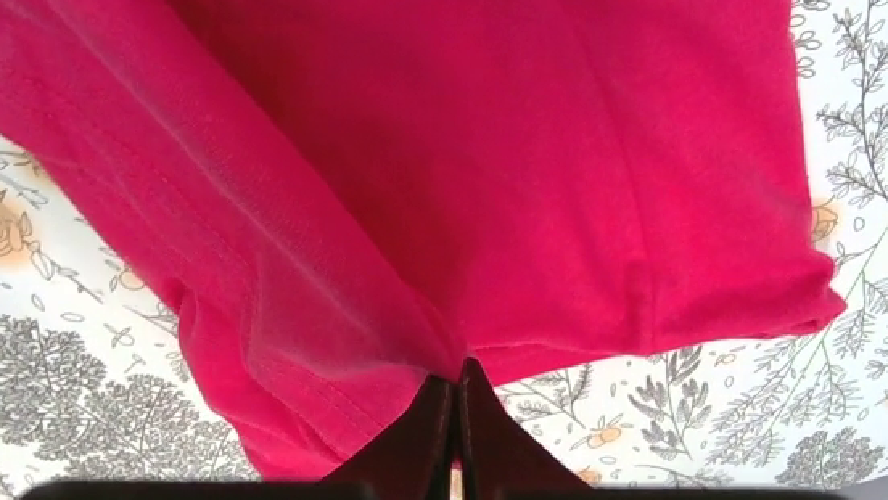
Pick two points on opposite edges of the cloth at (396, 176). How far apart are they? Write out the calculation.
Real span ≈ 24.5 cm
Endpoints: (52, 176), (805, 176)
Span in the image = 805 - 52 = 753 px
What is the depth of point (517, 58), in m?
0.183
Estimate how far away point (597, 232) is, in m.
0.222
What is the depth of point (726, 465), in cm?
34.0
